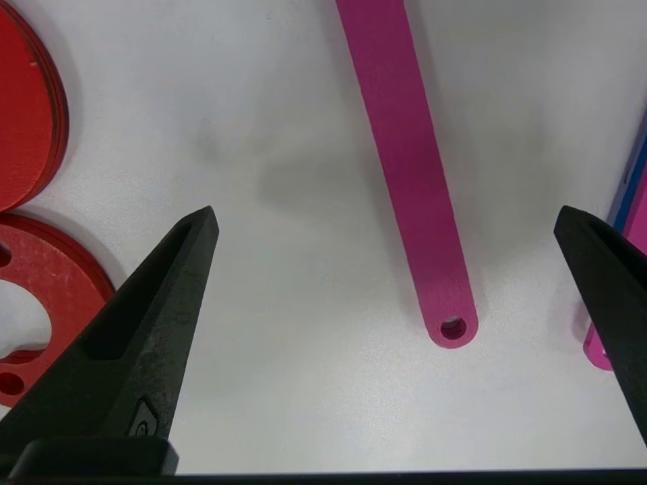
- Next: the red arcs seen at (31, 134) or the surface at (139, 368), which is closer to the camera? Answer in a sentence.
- Looking at the red arcs seen at (31, 134) and the surface at (139, 368), the camera sits closer to the surface at (139, 368).
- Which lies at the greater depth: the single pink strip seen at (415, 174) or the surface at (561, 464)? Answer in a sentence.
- Between the single pink strip seen at (415, 174) and the surface at (561, 464), the one lying at greater depth is the surface at (561, 464).
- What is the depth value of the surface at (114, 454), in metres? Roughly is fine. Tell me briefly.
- The surface at (114, 454) is at a depth of 0.06 metres.
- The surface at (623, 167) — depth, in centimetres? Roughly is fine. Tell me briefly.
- The surface at (623, 167) is at a depth of 14 centimetres.
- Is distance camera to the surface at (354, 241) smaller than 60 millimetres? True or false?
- False
